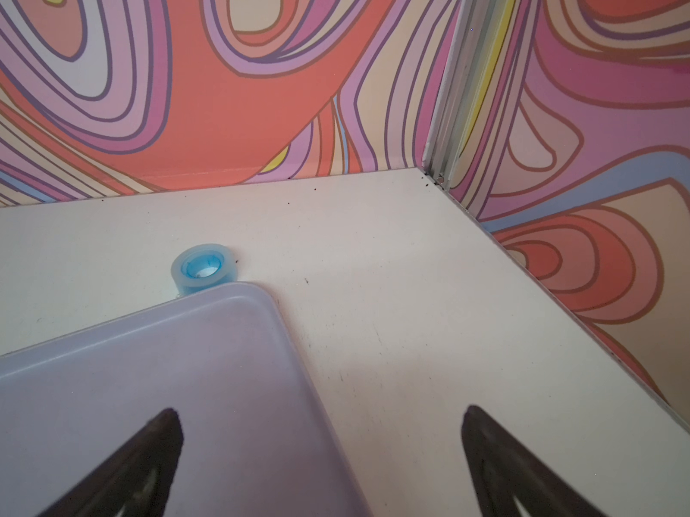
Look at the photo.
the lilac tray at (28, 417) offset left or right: Left 18 cm.
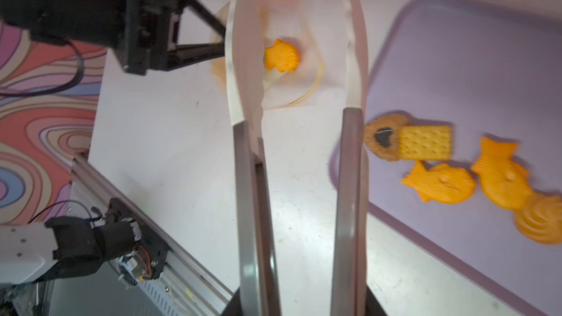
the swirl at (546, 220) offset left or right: Right 21 cm.
